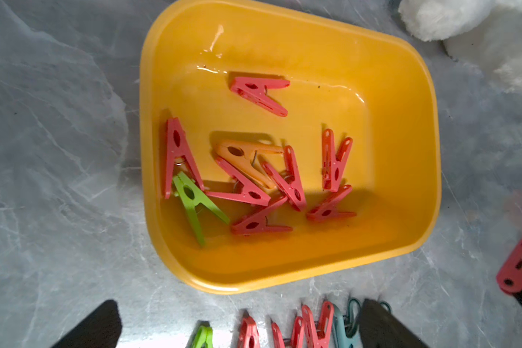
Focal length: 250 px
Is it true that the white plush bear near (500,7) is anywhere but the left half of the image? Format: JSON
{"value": "yes"}
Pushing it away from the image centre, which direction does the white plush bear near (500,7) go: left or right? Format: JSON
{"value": "right"}
